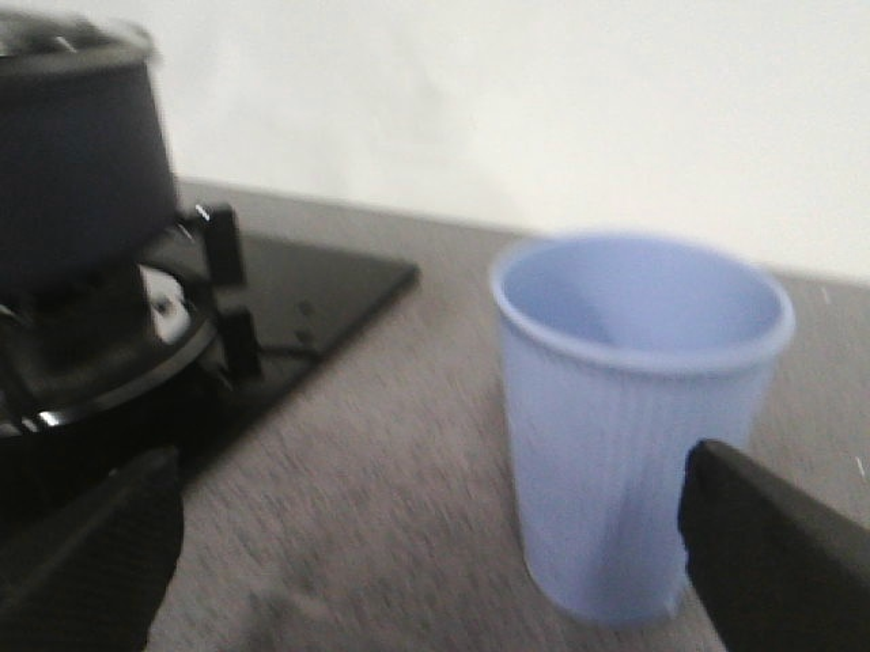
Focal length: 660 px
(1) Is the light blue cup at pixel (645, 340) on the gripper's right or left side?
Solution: Right
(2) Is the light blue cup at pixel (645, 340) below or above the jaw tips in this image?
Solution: Above
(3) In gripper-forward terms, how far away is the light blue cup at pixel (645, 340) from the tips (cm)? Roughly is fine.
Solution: Approx. 12 cm
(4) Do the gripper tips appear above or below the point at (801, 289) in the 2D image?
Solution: Below
